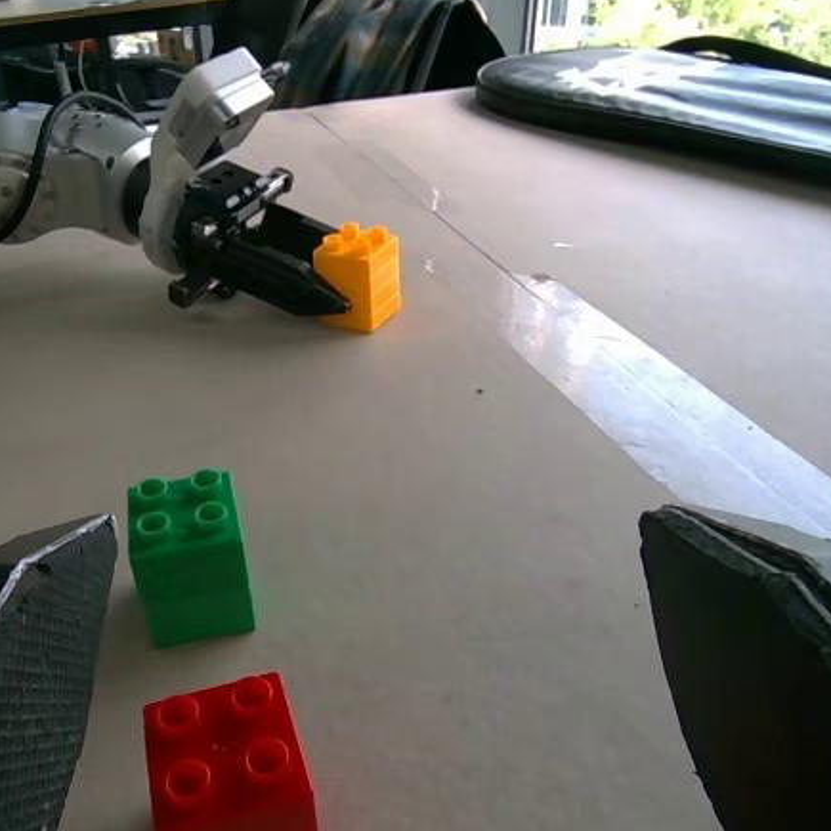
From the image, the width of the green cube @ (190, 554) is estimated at 30 mm.
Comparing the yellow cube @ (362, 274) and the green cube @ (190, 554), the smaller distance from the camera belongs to the green cube.
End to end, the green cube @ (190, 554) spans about 48 mm.
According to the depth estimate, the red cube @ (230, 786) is 145 mm from the camera.
